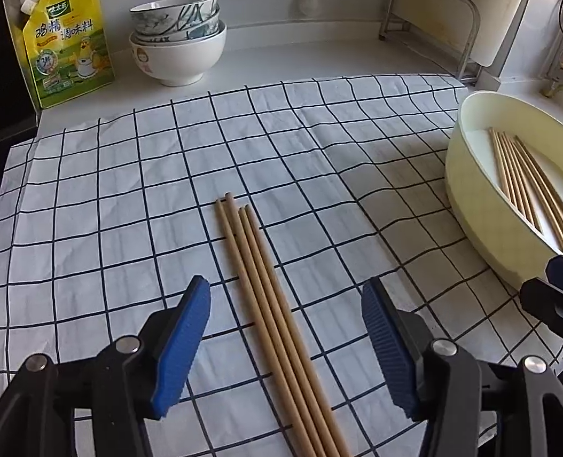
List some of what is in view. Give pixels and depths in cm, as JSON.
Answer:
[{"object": "black-checked white cloth", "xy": [116, 216], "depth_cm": 27.2}]

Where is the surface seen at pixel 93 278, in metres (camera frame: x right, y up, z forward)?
(-0.153, -0.044, 0.233)

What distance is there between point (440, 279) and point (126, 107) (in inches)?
16.35

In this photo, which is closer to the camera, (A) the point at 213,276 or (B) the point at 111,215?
(A) the point at 213,276

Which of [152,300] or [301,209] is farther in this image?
[301,209]

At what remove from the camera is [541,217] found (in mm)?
284

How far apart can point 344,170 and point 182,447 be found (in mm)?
288

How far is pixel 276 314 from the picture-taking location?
229mm

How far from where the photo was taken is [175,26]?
1.045 feet

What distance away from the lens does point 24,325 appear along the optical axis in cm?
19.4

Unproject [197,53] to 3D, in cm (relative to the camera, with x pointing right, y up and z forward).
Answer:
(-10.6, 21.8, 35.8)

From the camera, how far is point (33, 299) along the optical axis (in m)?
0.210

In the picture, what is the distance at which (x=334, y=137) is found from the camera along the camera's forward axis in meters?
0.362

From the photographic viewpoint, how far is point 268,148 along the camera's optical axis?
34.2cm

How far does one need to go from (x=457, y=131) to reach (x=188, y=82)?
35.1 centimetres

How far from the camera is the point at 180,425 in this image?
179 millimetres

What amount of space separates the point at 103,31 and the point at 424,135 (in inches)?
19.23

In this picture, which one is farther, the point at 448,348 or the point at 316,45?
the point at 316,45
